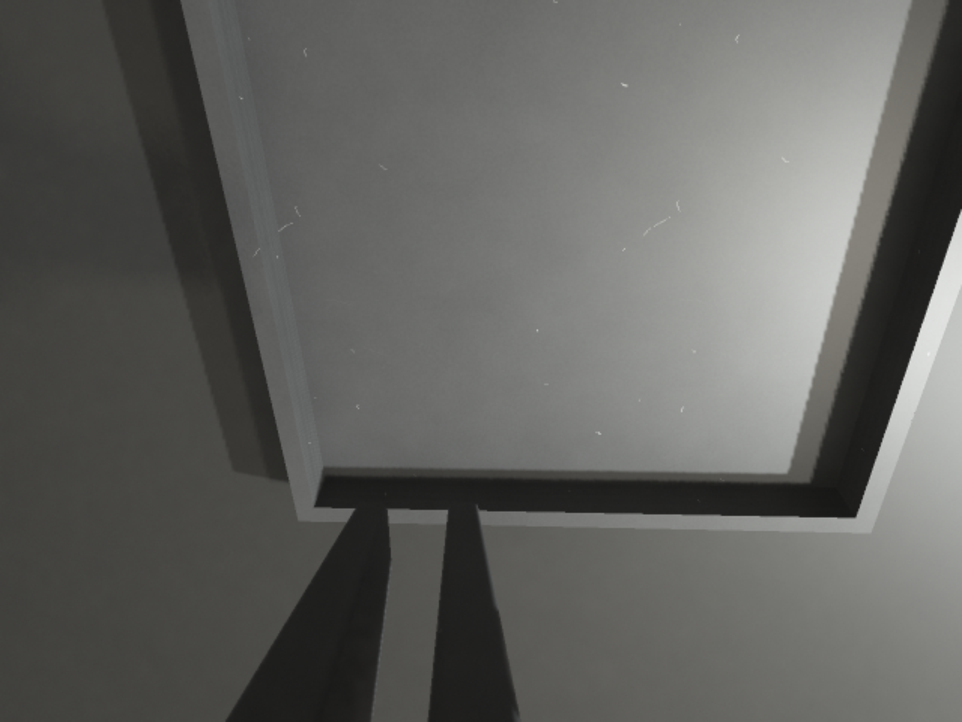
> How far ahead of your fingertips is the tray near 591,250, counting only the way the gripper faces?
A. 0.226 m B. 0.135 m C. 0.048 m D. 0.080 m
D
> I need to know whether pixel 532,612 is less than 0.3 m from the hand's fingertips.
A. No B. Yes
B
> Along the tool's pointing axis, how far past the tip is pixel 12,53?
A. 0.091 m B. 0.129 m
A
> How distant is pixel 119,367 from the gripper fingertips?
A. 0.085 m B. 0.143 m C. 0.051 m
B
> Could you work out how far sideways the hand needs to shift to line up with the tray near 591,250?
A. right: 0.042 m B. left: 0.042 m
A
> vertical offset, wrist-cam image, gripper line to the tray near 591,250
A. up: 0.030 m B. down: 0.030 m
A
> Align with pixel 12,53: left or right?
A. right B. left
B
